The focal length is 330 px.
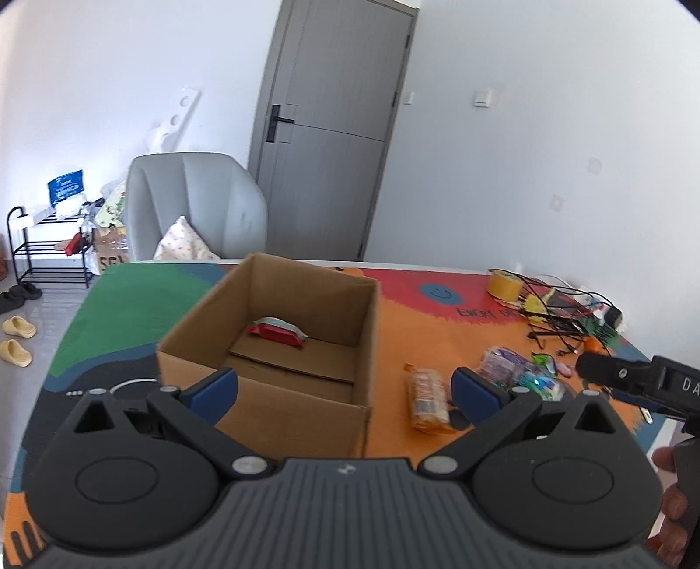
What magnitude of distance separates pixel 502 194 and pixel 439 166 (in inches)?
18.71

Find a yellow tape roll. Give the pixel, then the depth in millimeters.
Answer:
[503,285], 670 millimeters

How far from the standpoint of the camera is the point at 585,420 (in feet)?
0.240

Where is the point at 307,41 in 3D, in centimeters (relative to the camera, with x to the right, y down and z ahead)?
(-22.3, -147.9, 149.4)

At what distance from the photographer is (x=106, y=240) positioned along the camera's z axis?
53.44 inches

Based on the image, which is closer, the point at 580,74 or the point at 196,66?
the point at 580,74

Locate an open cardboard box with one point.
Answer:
(271, 350)

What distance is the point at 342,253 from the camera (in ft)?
7.522

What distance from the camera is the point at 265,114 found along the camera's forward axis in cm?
165.3

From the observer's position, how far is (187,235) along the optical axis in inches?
32.11

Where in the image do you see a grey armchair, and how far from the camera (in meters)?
(193, 206), 0.875 meters

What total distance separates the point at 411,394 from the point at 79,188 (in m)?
2.089

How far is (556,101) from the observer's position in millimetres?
828

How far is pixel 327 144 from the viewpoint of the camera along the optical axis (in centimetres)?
187.1

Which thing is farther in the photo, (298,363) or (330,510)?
(298,363)

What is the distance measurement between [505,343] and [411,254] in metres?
1.289

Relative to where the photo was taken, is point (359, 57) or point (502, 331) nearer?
point (502, 331)

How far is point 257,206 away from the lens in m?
0.965

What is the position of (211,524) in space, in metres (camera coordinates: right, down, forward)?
(-0.022, 0.038, 0.041)

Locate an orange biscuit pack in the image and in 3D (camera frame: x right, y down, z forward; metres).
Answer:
[428, 399], at (0.087, 0.113, 0.323)

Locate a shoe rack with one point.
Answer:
(48, 245)

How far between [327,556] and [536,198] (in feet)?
4.019
